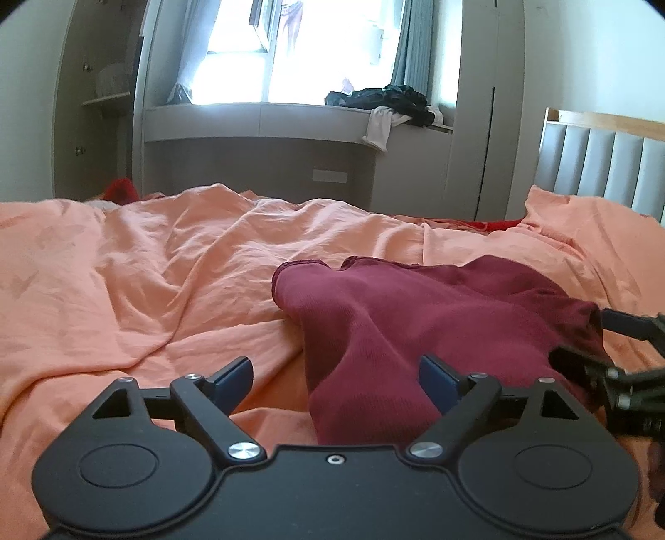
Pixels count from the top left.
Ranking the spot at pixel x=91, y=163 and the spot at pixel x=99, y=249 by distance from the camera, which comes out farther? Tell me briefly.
The spot at pixel x=91, y=163 is further away.
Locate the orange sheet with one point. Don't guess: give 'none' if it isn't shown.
x=145, y=270
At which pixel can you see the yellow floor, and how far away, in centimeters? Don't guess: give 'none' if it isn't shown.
none
